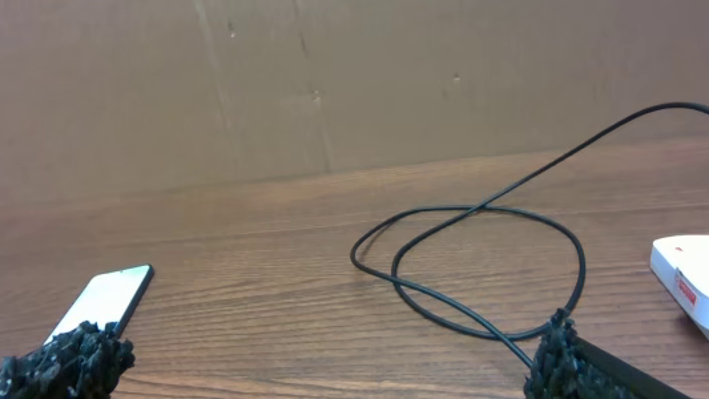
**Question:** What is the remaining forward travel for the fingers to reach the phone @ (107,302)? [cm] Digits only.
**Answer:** 28.6

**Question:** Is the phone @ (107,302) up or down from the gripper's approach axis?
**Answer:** down

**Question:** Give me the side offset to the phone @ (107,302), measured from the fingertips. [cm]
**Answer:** 23.4 left

